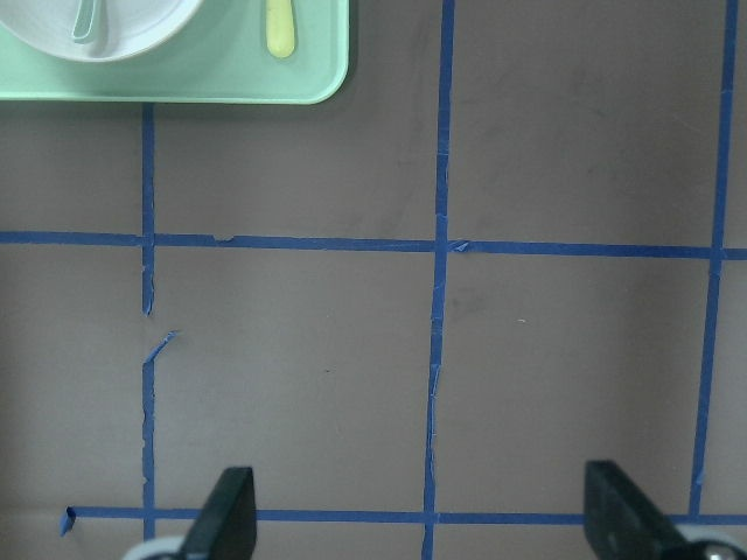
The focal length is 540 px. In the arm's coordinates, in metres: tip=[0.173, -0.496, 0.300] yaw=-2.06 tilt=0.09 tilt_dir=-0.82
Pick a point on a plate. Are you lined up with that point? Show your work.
Plate: at (135, 26)
Where the gripper would land: (382, 342)
Offset right in the picture ≈ -0.193 m
Offset up in the picture ≈ 0.262 m
Picture right, in the arm's axes = (cos(yaw), sin(yaw)) = (cos(-2.06), sin(-2.06)) = (-0.470, -0.883)
Picture up, in the arm's axes = (-sin(yaw), cos(yaw)) = (0.883, -0.470)
Move = offset right × picture right + offset up × picture up = -0.193 × (-0.470, -0.883) + 0.262 × (0.883, -0.470) = (0.322, 0.047) m
New position = tip + move = (0.173, -0.496) + (0.322, 0.047) = (0.495, -0.449) m
Length of the move = √(0.322² + 0.047²) = 0.325 m
Lined up (within 0.02 m)? 0.325 ≥ 0.02, so no
